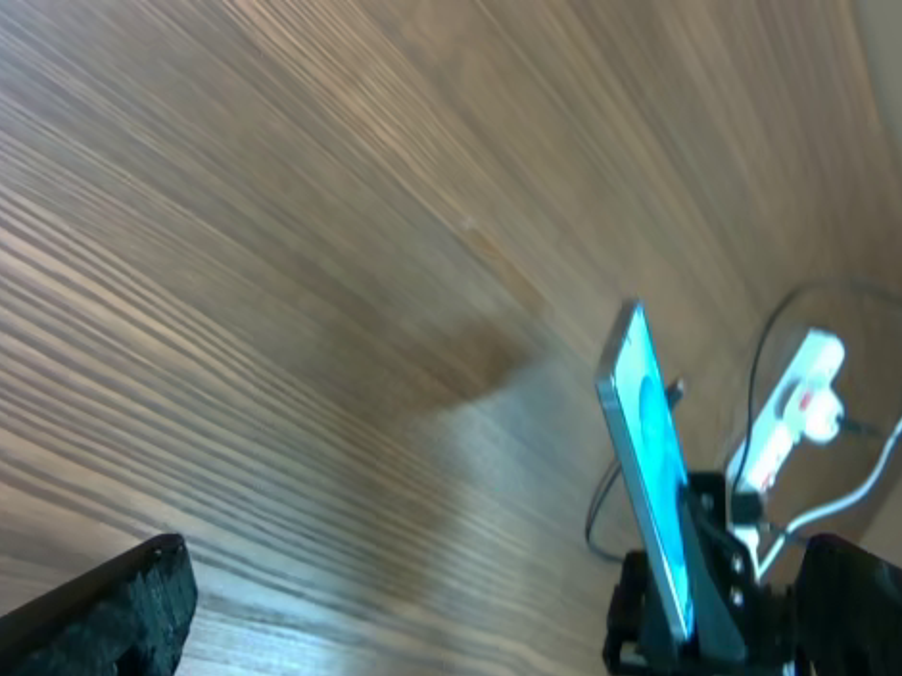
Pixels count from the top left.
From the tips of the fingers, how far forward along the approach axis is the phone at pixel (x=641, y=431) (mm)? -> 148
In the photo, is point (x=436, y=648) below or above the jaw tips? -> below
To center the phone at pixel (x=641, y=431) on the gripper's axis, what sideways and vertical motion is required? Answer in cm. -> right: 6.0, then down: 7.4
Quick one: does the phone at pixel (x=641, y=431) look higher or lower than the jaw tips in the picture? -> higher
